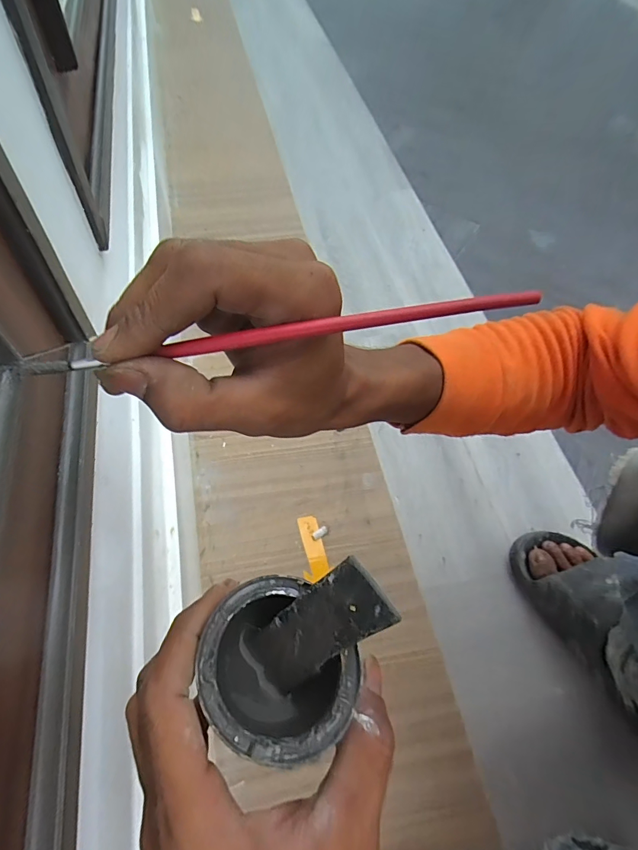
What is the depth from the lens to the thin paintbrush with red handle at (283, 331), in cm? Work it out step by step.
Edges: (20, 365), (537, 304)
Real size across the line of sight ≈ 19.6 cm
Apparent size = sqrt((537 - 20)^2 + (365 - 304)^2) = 521 px
Focal length ≈ 420 px
Depth = focal length * real size / apparent size = 420 * 19.6 / 521 = 15.8 cm
